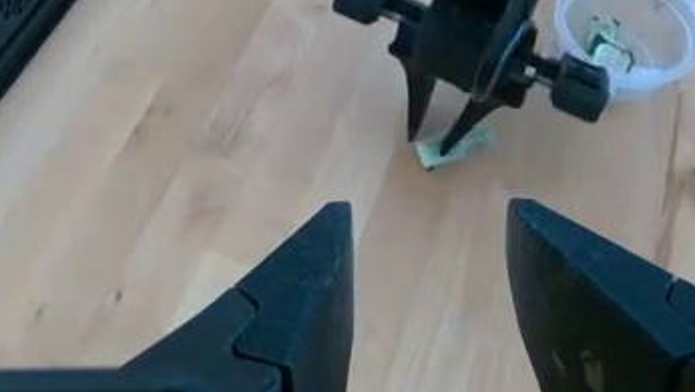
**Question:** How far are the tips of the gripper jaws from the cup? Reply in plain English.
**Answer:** Around 44.6 cm to the cup.

